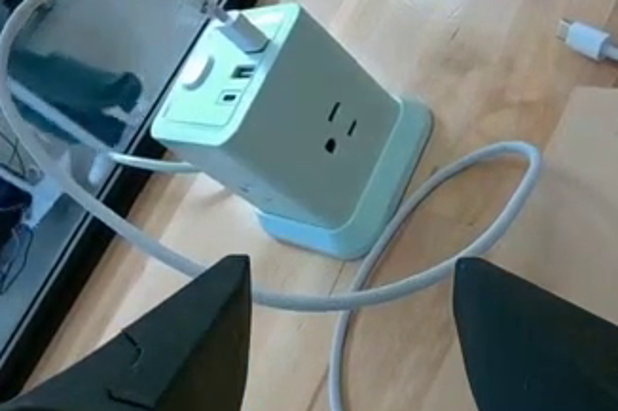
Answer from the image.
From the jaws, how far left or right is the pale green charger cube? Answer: 1.2 cm to the left
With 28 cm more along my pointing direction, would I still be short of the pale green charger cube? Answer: no
